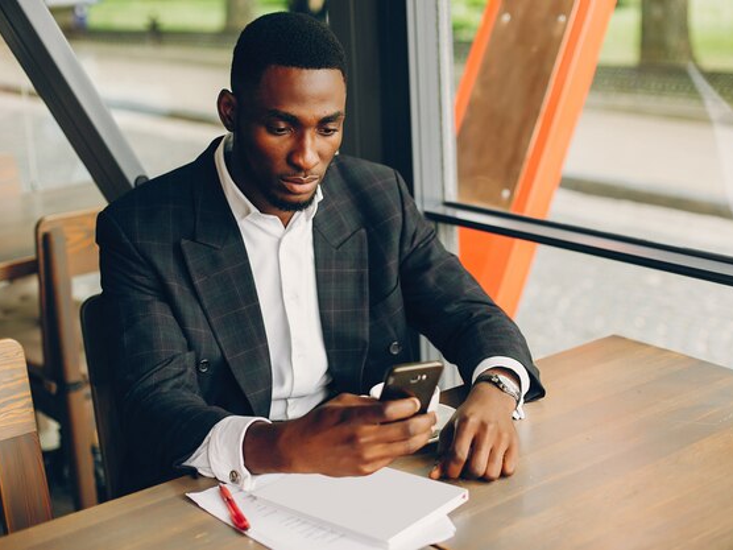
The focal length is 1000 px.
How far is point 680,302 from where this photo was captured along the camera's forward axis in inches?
155

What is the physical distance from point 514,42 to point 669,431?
1.49 m

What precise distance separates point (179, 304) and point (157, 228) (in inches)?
5.8

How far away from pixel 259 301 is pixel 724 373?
33.6 inches

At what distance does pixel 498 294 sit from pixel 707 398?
3.96ft

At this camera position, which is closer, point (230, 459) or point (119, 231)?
point (230, 459)

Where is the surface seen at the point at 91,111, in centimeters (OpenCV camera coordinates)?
(-78, -46, 285)

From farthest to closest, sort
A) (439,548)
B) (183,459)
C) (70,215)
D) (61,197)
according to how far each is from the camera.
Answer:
(61,197)
(70,215)
(183,459)
(439,548)

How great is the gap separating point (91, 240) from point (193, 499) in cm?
158

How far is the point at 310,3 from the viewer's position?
9.80ft

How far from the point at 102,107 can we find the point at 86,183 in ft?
3.94

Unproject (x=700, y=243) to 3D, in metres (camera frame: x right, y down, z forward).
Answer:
(0.78, -0.07, 2.32)

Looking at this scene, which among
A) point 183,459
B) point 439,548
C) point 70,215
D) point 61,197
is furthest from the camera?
point 61,197

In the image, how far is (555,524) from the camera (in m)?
1.29

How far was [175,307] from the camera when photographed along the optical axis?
1768mm

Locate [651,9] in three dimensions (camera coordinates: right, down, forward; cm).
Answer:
(70, -65, 245)

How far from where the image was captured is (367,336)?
1942 mm

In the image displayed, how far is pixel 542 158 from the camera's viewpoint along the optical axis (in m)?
2.77

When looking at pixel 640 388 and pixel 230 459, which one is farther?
pixel 640 388

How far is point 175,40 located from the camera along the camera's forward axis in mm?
3833

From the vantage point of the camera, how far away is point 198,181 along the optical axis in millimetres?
1882

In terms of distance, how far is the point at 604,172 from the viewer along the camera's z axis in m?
2.97
